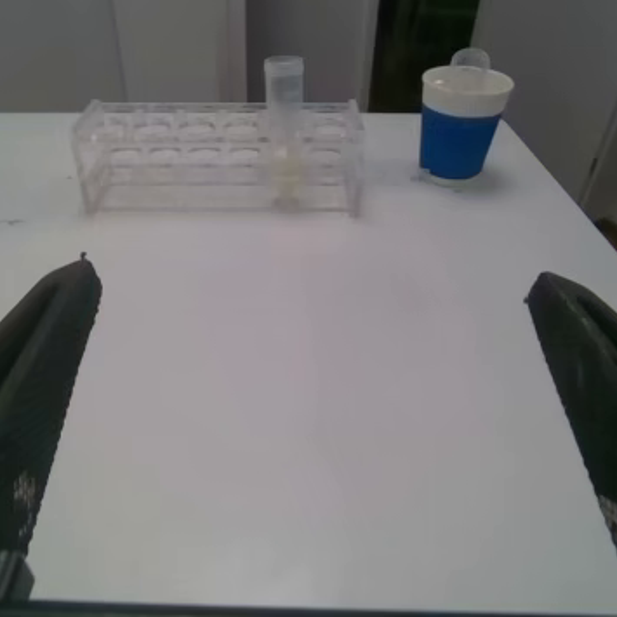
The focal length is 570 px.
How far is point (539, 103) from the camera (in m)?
1.50
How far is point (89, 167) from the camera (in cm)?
47.9
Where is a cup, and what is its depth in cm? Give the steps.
Pixel: (466, 89)
Edges: (431, 180), (479, 51)
Size in pixels = √((479 − 431)² + (180 − 51)²) = 138 px
True size ≈ 11.9 cm
Distance from the camera = focal length × true size ÷ size in pixels = 570 × 11.9 ÷ 138 = 49.2 cm
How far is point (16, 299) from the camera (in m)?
0.40
